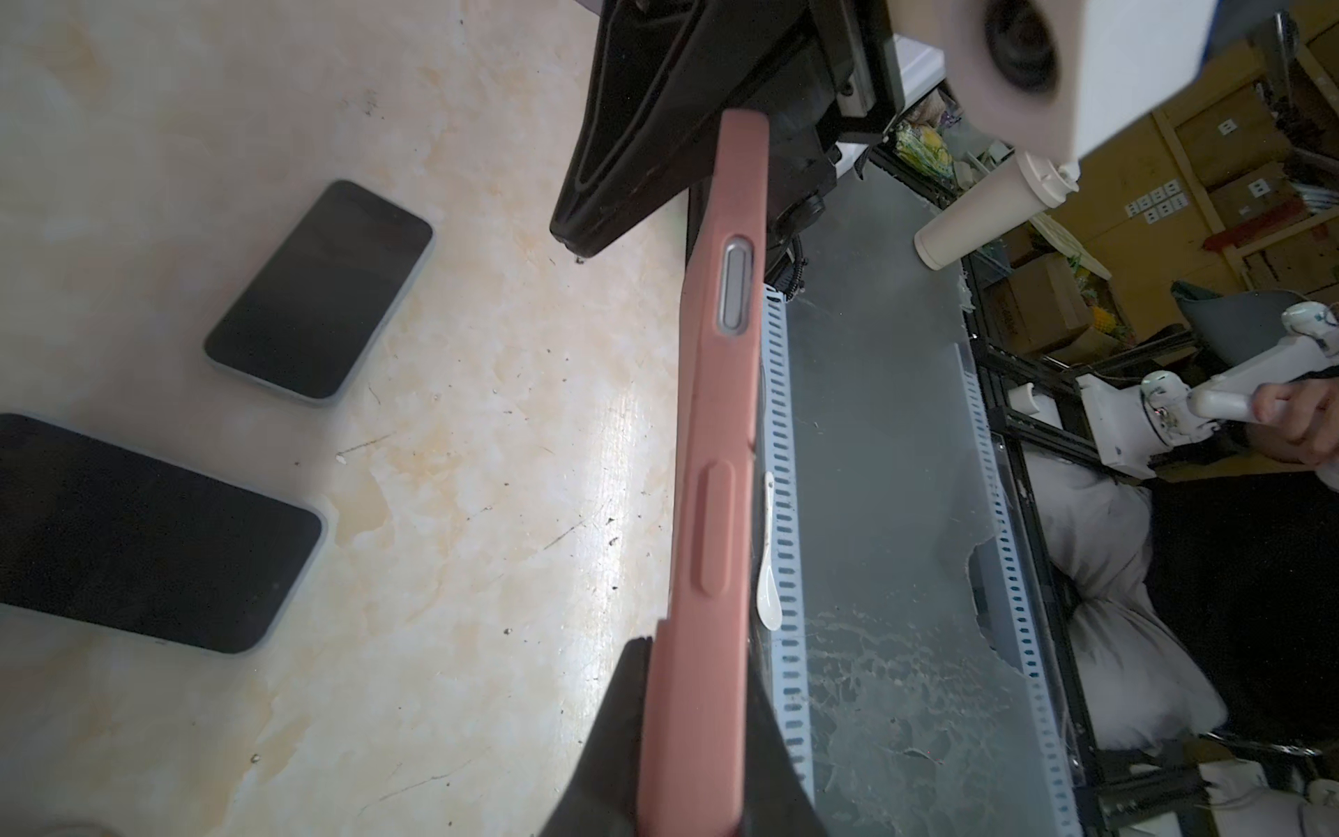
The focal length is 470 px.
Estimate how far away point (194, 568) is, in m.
0.235
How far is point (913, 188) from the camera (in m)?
0.809
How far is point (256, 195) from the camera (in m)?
0.312
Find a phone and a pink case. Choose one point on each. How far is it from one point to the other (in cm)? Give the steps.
Phone: pixel (295, 333), depth ≈ 29.2 cm
Pink case: pixel (690, 782), depth ≈ 5.4 cm
Difference in the image plane ≈ 25.3 cm
Depth difference = 29.2 − 5.4 = 23.8 cm
Total distance = √(difference in the image plane² + depth difference²) = √(25.3² + 23.8²) = 34.7 cm
